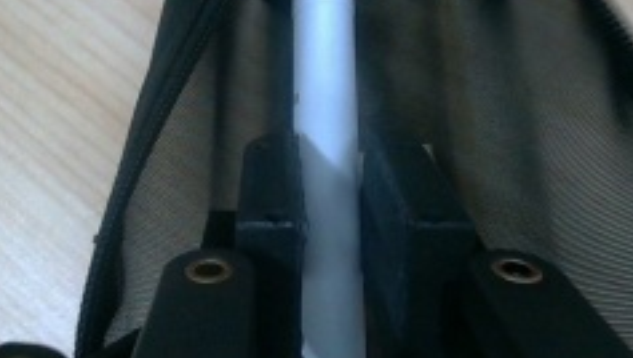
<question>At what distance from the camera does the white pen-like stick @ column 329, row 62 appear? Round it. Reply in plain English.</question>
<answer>12cm from the camera.</answer>
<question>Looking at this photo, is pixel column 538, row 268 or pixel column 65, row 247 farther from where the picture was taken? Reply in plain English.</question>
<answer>Pixel column 65, row 247, I'd say.</answer>
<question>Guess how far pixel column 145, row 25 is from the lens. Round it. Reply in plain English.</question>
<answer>Its depth is about 18cm.</answer>
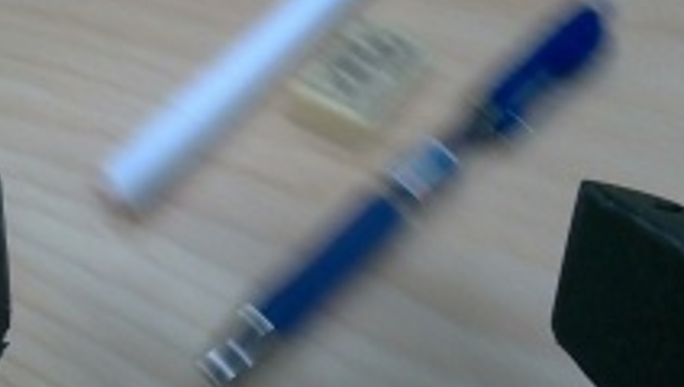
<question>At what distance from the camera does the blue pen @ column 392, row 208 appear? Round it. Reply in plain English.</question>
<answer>16cm from the camera.</answer>
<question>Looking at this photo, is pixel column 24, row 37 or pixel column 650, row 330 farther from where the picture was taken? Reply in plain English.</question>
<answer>Pixel column 24, row 37, I'd say.</answer>
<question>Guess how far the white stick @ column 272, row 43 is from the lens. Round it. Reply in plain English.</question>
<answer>Its depth is about 18cm.</answer>
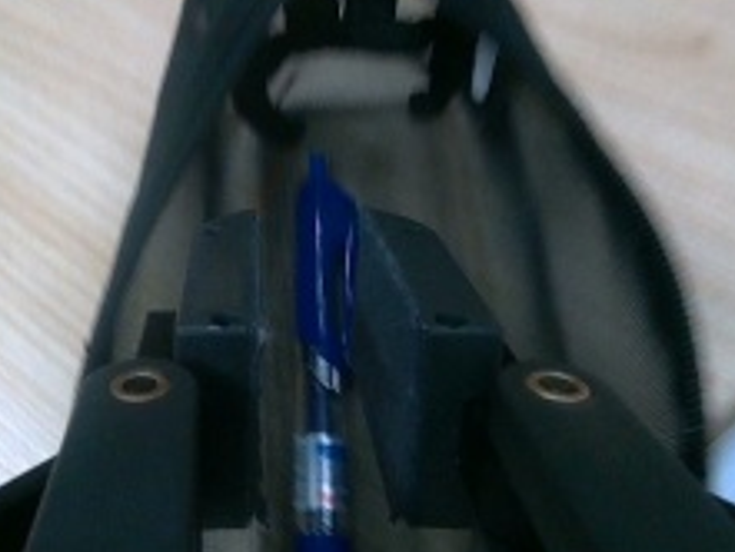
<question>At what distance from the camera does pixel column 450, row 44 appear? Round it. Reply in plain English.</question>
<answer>18cm from the camera.</answer>
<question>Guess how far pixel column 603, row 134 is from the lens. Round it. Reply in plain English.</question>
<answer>Its depth is about 20cm.</answer>
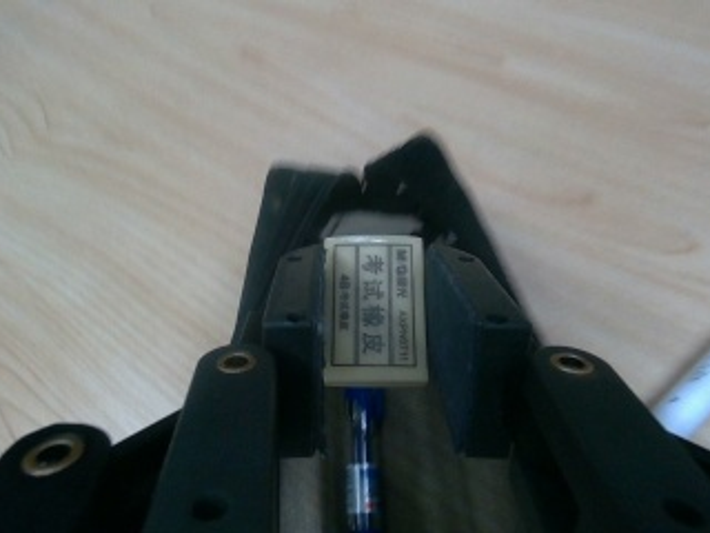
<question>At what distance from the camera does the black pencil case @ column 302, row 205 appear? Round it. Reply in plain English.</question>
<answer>16cm from the camera.</answer>
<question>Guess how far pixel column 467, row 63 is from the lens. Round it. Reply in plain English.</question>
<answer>Its depth is about 26cm.</answer>
